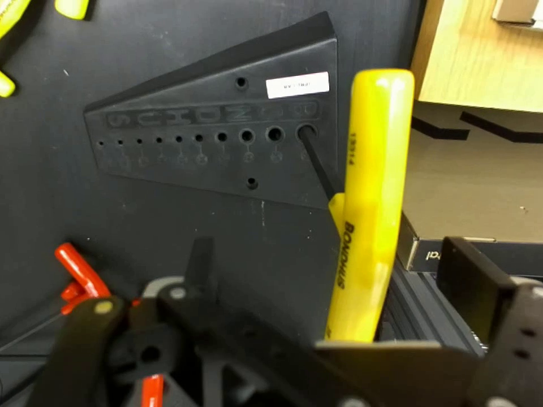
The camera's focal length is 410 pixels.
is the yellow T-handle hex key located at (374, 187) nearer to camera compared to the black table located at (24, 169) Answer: yep
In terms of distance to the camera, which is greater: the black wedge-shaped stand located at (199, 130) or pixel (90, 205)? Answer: pixel (90, 205)
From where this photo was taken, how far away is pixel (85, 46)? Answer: 31 cm
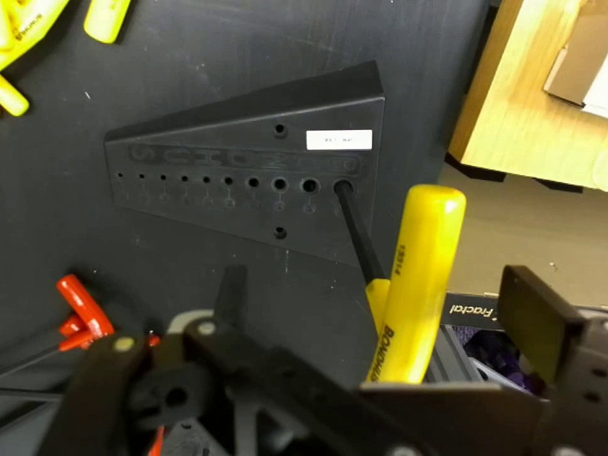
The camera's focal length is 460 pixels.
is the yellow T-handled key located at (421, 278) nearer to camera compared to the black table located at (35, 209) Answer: yep
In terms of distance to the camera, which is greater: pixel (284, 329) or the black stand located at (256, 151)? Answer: pixel (284, 329)
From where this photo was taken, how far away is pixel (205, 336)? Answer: 11 cm
